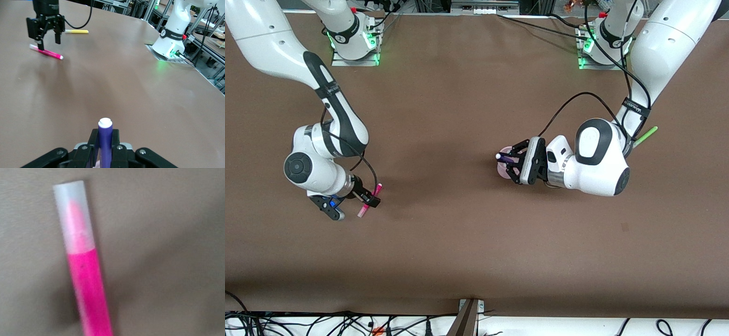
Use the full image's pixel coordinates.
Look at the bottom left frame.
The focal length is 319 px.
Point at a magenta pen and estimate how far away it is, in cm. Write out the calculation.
Position in the image: (88, 307)
Opposite edges: (76, 300), (105, 294)
Apparent size = sqrt((105 - 76)^2 + (300 - 294)^2) = 30 px
True size ≈ 1.6 cm
Distance = focal length * true size / apparent size = 319 * 1.6 / 30 = 17.0 cm
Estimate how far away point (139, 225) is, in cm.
16.5
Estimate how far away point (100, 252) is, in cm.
17.0
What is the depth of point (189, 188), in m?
0.160
